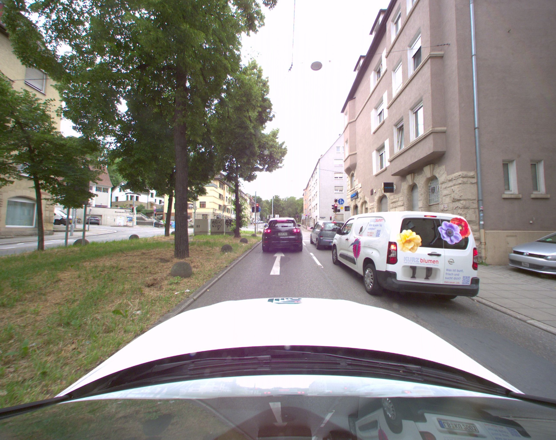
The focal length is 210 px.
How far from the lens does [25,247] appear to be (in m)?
11.0

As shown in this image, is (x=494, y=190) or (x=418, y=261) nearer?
(x=418, y=261)

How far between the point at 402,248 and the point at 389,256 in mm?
279

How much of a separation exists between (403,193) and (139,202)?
74592mm

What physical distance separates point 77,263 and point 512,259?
505 inches

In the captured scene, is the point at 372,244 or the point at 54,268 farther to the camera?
the point at 54,268

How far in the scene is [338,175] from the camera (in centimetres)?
4116

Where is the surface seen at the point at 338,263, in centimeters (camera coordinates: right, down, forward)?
(200, 154, 735)

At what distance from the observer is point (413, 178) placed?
10803 mm

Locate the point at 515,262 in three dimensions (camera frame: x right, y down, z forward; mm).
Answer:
(7342, 1349, 6533)

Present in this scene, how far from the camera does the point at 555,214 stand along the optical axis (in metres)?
7.66

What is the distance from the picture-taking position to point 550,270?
5758mm

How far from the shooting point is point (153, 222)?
3899 cm

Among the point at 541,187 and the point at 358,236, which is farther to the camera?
the point at 541,187

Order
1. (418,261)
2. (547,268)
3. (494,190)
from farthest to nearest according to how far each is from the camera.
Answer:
(494,190)
(547,268)
(418,261)

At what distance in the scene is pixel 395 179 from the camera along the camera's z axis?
12771 millimetres

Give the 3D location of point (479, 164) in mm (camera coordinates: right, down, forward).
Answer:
(7329, -2005, 7726)

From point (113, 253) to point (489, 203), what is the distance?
44.1 ft

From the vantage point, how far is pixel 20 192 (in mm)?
14343

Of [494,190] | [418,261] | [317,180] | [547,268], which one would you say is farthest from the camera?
[317,180]

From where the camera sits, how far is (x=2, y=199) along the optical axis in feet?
44.1

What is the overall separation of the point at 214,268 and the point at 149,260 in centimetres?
197

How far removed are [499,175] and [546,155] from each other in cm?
196
